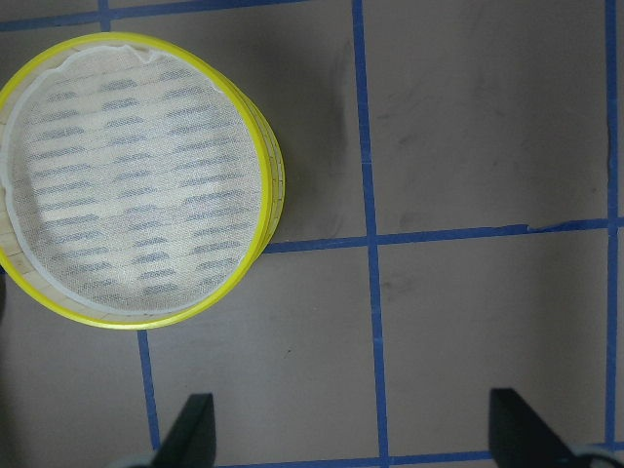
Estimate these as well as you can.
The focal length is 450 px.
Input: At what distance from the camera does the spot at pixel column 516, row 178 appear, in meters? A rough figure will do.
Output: It's roughly 0.44 meters from the lens.
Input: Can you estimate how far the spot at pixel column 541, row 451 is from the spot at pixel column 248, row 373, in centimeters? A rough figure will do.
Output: Roughly 40 centimeters in a straight line.
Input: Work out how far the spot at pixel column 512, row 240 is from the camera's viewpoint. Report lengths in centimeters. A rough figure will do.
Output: Somewhere near 45 centimeters.
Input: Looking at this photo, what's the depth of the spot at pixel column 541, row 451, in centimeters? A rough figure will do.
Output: Close to 11 centimeters.
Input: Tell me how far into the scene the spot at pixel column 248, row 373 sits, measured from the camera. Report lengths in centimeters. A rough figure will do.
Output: It's roughly 47 centimeters from the lens.
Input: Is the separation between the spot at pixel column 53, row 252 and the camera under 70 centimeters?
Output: Yes
